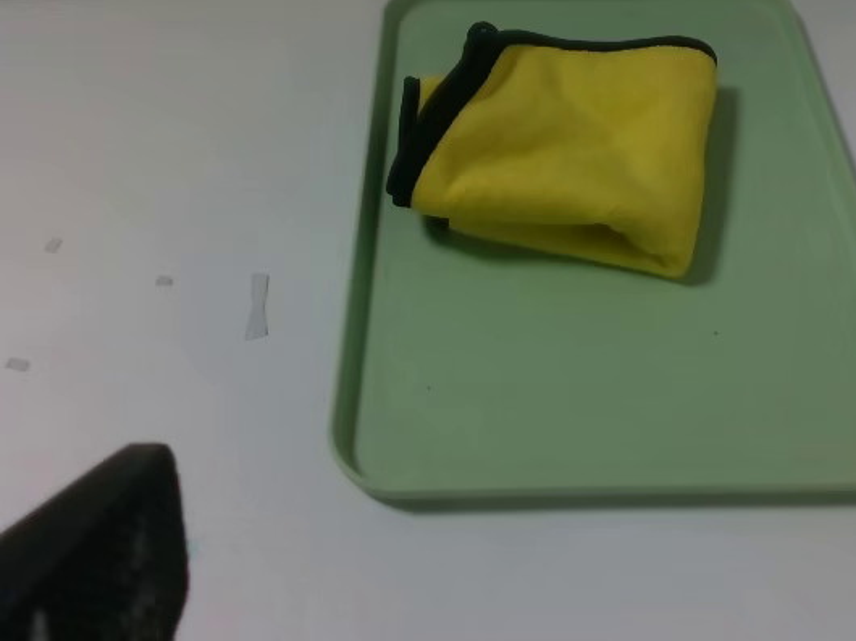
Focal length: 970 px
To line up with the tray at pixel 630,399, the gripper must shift right.
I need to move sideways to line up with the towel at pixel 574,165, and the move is 2.7 centimetres to the right.
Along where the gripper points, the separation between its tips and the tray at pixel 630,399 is 28.2 centimetres.
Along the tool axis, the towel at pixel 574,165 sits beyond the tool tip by 37.5 centimetres.
